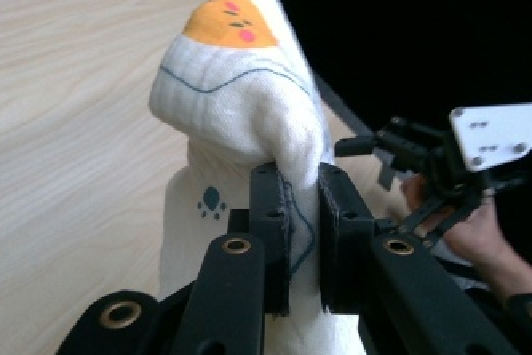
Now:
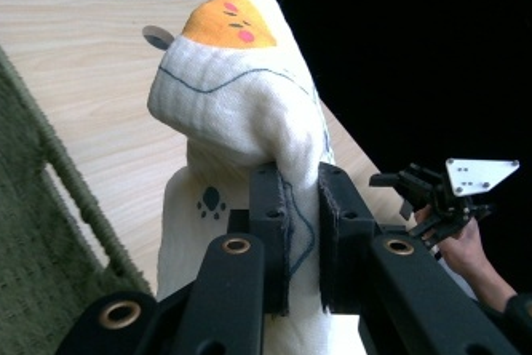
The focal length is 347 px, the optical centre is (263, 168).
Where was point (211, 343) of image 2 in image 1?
on the gripper
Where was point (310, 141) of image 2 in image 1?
moved
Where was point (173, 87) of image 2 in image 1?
moved
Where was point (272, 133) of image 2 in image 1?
moved
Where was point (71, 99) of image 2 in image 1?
out of view
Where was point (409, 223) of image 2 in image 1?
[392, 195]
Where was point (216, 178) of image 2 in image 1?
moved
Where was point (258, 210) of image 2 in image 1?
on the gripper
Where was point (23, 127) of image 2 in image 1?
out of view
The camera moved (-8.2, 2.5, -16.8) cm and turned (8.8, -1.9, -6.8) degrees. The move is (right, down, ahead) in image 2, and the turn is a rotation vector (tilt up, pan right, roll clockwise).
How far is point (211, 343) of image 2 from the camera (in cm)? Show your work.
Same point in image 1: it moves with the camera, so can't triangulate
Depth: about 4.9 cm
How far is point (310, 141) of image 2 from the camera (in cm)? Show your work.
Same point in image 1: it moved, so can't triangulate
Depth: about 9.5 cm
